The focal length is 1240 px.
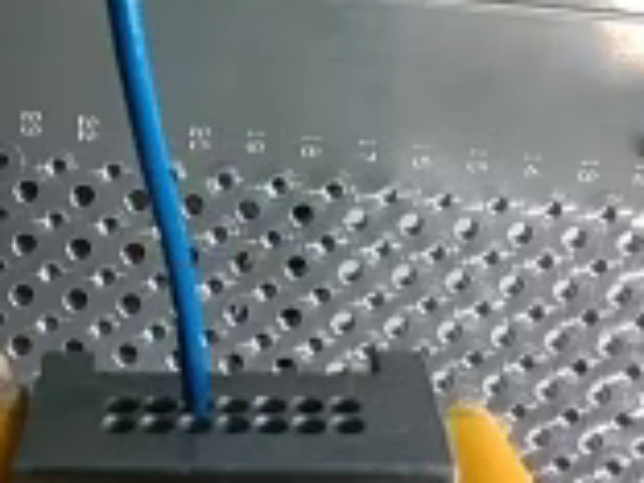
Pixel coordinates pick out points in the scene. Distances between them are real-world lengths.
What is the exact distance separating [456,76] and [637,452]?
6.52 inches

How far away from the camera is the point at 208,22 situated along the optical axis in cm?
42.8

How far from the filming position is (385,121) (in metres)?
0.444

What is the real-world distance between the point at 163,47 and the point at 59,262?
3.44 inches

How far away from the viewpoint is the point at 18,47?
0.424 metres

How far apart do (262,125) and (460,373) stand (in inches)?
4.81

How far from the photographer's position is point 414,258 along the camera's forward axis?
0.459m

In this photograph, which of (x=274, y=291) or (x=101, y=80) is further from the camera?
(x=274, y=291)

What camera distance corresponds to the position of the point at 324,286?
461mm

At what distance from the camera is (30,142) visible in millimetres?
434

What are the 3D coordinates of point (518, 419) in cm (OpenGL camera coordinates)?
(7.5, -6.8, -48.3)

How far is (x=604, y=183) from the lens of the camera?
458 millimetres

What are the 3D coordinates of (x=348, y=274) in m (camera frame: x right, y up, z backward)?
(0.010, -0.012, -0.463)

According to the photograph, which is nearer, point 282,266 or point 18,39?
point 18,39

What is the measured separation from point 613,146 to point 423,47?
0.256 ft

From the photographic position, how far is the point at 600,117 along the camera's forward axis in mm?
450

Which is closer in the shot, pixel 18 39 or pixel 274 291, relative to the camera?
pixel 18 39

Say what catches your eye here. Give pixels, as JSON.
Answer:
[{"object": "blue cable", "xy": [138, 59]}, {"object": "grey connector", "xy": [233, 447]}]
